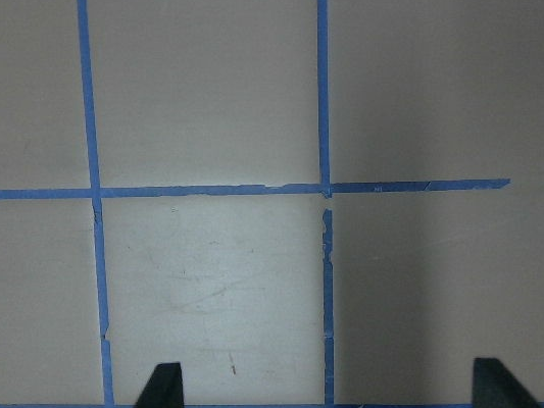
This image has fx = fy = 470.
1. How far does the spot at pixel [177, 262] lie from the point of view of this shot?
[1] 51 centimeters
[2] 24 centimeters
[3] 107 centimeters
[1]
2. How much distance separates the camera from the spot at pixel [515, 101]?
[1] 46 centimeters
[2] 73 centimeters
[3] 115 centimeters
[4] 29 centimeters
[1]
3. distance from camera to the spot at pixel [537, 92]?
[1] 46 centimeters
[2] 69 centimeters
[1]
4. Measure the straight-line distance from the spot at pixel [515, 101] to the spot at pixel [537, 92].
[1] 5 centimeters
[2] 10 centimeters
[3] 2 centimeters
[3]
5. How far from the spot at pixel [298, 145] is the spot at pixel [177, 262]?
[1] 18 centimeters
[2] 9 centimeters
[1]
